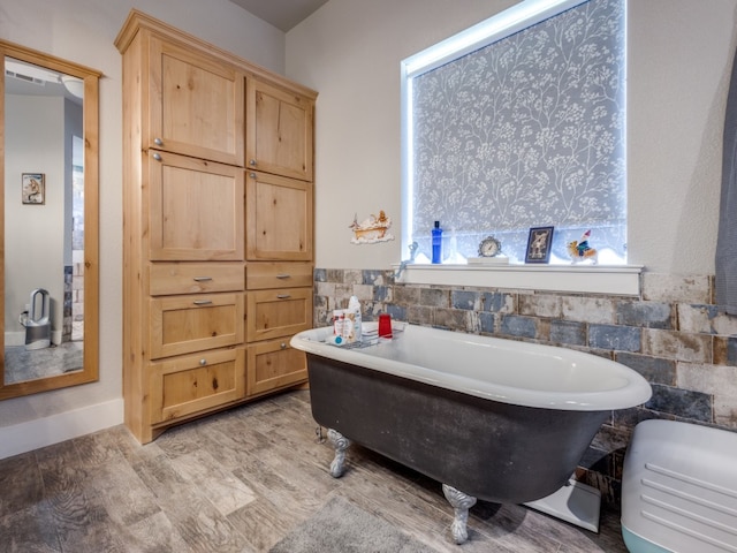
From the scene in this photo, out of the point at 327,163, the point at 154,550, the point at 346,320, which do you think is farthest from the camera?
the point at 327,163

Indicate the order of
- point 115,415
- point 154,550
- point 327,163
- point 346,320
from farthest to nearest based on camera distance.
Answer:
point 327,163
point 115,415
point 346,320
point 154,550

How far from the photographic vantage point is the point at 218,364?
7.22ft

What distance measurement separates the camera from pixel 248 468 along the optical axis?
1.70 meters

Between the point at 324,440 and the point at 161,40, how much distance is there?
7.88ft

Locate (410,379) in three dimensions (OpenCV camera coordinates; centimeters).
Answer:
(16, 39, 131)

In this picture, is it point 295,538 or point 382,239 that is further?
point 382,239

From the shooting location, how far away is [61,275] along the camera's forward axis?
198cm

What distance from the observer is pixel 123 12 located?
2162 millimetres

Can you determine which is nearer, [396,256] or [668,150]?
[668,150]

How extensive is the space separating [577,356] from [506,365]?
1.03 ft

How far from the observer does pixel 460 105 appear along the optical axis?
206 centimetres

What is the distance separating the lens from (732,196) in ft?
3.91

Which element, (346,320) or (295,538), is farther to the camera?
(346,320)

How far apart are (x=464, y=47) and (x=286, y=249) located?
1719mm

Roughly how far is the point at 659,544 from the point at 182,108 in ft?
9.23

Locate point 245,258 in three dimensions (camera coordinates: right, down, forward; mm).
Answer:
(-821, -119, 2328)

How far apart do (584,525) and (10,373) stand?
109 inches

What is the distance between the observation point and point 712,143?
1290mm

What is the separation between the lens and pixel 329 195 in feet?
8.86

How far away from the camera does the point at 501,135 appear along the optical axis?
6.19 ft

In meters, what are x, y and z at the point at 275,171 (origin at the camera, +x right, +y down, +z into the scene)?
(-0.67, -0.76, 2.50)

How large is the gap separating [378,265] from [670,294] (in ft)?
5.03
